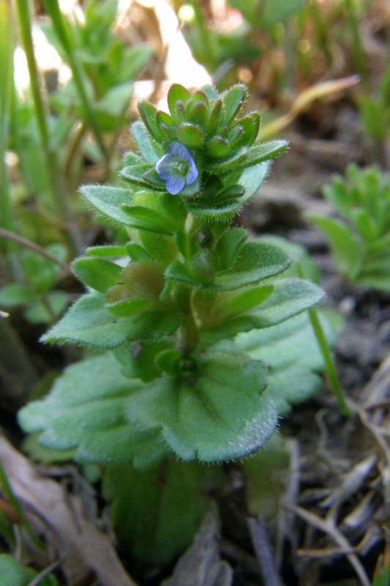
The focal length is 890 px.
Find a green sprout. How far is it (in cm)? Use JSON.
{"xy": [360, 225], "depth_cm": 12.7}
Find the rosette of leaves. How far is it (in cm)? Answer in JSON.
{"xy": [178, 299], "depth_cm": 8.8}
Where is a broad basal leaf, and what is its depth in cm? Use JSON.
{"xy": [208, 409], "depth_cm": 8.8}
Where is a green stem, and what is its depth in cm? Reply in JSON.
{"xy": [327, 356], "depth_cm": 10.0}
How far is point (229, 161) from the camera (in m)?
0.078
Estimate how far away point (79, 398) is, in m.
0.096
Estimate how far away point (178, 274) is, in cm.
8.2
